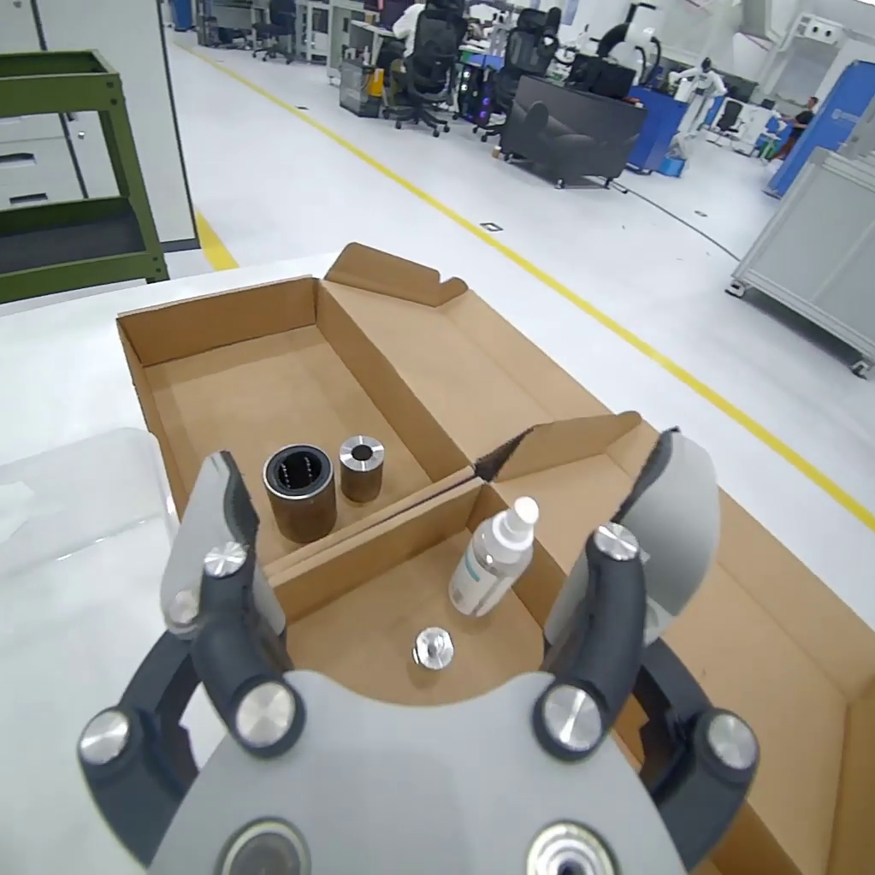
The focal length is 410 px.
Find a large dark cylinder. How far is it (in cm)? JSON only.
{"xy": [300, 494], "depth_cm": 29.7}
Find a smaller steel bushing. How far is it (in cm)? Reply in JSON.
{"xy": [361, 469], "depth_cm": 34.8}
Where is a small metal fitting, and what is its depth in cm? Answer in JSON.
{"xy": [432, 647], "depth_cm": 28.8}
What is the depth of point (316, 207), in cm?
223.9
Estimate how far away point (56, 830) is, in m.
0.212
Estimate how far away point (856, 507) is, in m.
1.415
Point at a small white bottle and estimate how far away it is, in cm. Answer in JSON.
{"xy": [493, 558], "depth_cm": 25.6}
